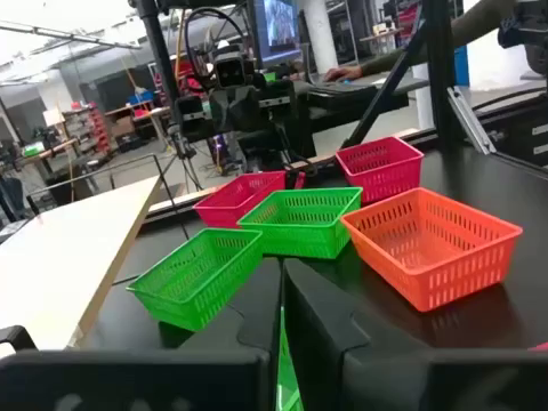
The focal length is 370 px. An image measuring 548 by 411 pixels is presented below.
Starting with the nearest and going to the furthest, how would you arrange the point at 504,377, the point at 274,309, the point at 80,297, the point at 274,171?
the point at 504,377 → the point at 274,309 → the point at 80,297 → the point at 274,171

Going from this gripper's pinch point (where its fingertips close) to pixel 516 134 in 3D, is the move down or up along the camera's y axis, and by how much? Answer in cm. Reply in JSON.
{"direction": "up", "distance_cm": 18.6}

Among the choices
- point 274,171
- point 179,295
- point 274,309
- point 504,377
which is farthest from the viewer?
point 274,171

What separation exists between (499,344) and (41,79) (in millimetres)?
4796

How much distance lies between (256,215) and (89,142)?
13.128ft

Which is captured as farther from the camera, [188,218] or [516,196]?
[188,218]

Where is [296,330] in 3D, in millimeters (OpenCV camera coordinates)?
(5, 28, 83)

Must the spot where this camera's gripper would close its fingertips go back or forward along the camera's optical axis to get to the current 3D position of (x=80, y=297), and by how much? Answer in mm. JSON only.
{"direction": "forward", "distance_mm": 216}

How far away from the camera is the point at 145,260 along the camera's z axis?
0.69m

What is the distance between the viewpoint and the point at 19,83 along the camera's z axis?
384.2cm

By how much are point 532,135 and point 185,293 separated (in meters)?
0.87

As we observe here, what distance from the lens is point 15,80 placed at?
149.42 inches

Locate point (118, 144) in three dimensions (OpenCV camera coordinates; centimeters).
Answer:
(-182.4, -71.4, 419.2)

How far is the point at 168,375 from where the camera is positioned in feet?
0.11

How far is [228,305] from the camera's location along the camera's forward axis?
7.3 centimetres

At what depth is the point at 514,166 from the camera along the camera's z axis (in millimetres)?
675

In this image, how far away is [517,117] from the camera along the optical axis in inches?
34.91

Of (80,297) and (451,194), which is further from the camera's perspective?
(451,194)

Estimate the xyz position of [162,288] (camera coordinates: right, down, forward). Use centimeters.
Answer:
(-15.9, 11.8, 51.5)

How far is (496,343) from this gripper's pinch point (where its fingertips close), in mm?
332

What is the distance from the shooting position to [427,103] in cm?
87.8

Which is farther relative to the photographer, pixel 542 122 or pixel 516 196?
pixel 542 122

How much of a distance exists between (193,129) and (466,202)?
0.45 metres

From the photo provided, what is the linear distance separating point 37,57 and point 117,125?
3.520 feet

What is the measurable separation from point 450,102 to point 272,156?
0.41m

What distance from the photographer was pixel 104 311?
56.3 centimetres

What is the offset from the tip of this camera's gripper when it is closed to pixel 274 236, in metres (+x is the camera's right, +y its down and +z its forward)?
(-0.002, 0.028, 0.463)
